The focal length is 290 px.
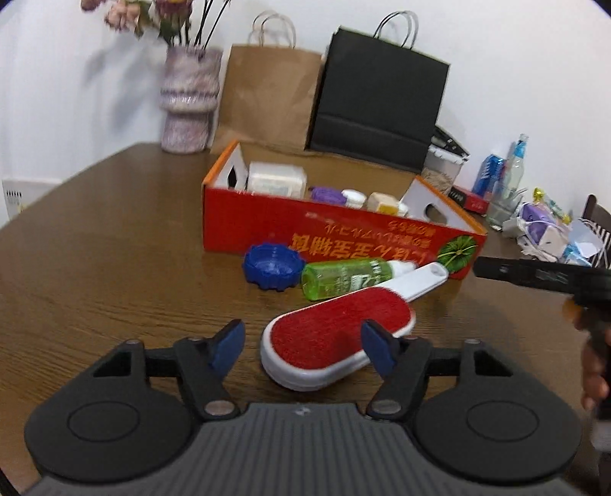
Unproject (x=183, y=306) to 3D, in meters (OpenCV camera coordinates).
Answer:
(-0.097, 0.043, 0.213)

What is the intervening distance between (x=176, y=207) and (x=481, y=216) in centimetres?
70.7

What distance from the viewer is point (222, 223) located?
0.262 metres

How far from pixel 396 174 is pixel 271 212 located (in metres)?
0.320

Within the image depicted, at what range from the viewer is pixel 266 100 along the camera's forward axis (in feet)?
1.791

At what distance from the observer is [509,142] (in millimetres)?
637

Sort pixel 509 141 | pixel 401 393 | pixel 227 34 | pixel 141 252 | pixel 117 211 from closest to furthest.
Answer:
1. pixel 401 393
2. pixel 141 252
3. pixel 117 211
4. pixel 227 34
5. pixel 509 141

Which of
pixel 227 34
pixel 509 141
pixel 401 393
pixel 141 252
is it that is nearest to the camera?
pixel 401 393

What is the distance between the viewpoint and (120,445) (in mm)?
39

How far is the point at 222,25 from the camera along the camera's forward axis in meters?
0.492

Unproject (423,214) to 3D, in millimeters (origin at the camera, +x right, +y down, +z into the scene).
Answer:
(198, -65, 443)

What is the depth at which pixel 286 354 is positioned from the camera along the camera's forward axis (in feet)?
0.541

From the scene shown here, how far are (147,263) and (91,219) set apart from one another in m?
0.133

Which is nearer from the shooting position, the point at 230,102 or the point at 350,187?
the point at 350,187

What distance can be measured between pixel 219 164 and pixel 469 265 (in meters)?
0.331

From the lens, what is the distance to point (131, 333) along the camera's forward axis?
0.582 feet

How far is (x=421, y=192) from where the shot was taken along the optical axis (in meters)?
0.466

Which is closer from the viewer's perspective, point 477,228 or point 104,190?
point 477,228

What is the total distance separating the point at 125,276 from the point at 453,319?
0.328 metres

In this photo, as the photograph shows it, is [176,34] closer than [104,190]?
No

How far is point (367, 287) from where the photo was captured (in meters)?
0.236

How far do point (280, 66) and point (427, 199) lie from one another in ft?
1.343

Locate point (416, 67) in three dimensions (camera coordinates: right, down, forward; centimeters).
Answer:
(23.3, -39.0, 46.7)
